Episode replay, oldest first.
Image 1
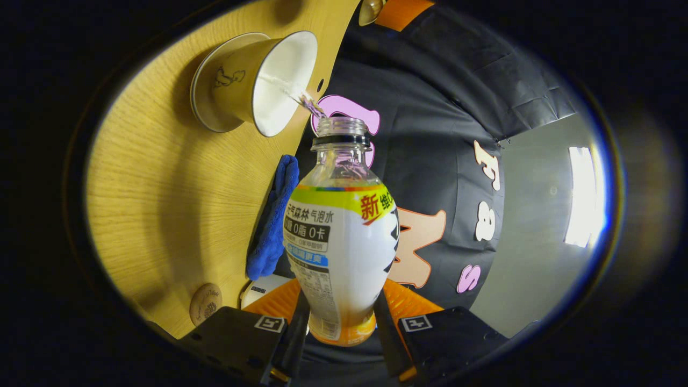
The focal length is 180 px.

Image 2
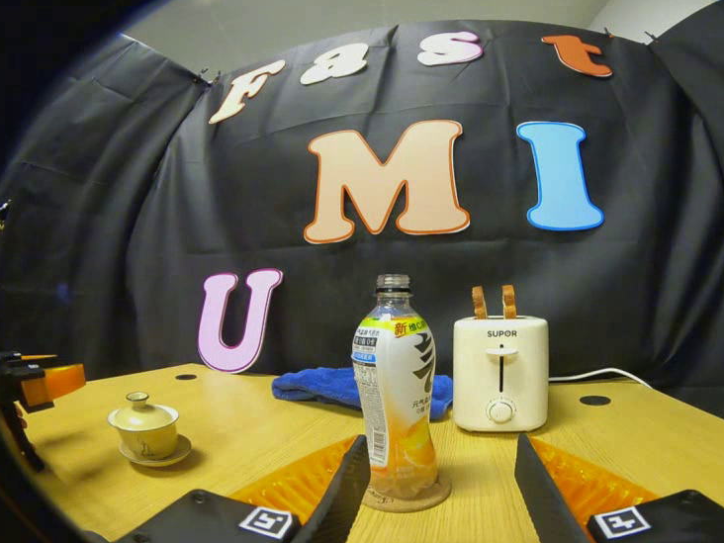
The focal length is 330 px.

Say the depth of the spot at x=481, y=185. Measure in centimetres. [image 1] 83.6
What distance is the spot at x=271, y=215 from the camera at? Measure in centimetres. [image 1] 36.5
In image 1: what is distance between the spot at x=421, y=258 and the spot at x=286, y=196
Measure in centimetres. 61.5
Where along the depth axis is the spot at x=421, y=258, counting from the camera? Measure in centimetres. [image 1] 65.1
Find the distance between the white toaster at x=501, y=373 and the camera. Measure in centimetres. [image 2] 33.9
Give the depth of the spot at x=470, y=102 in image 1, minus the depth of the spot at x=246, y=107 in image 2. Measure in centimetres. -30.0
